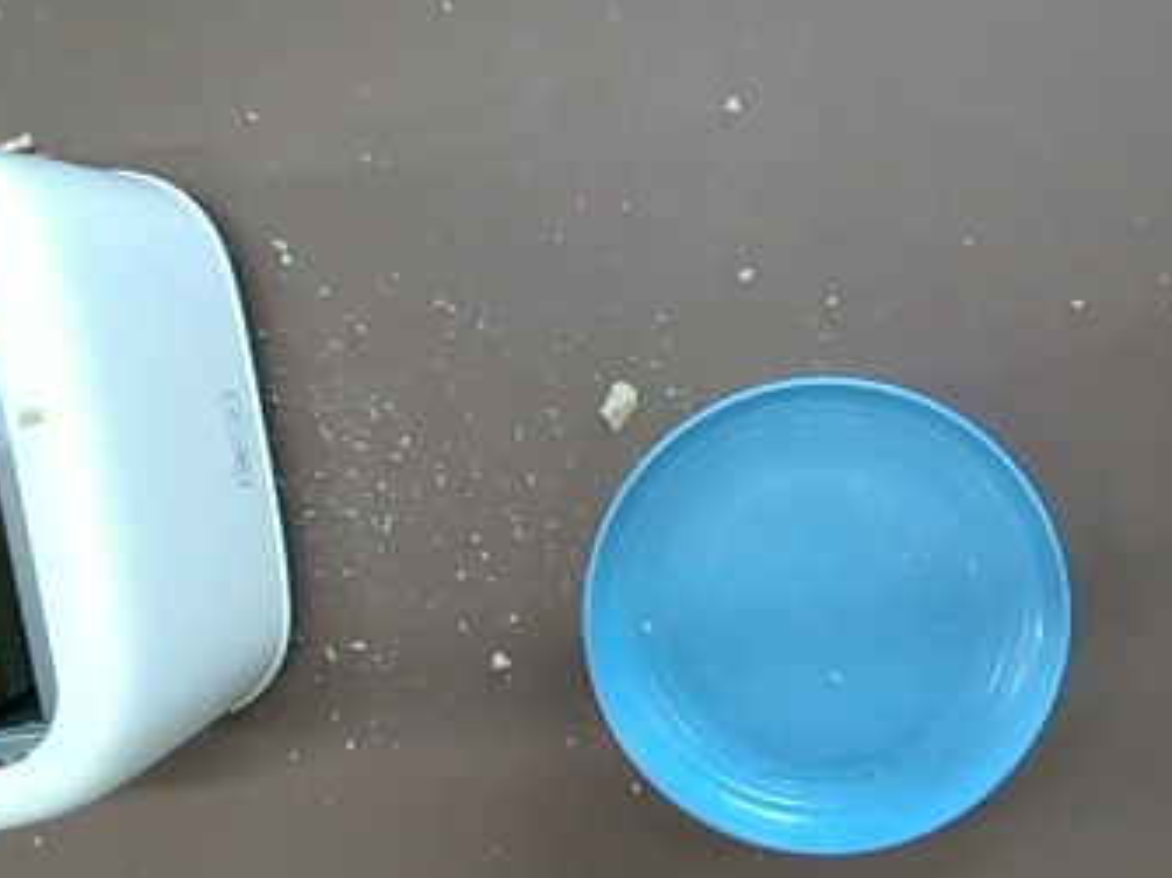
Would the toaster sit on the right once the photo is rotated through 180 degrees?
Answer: yes
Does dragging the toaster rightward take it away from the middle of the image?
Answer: no
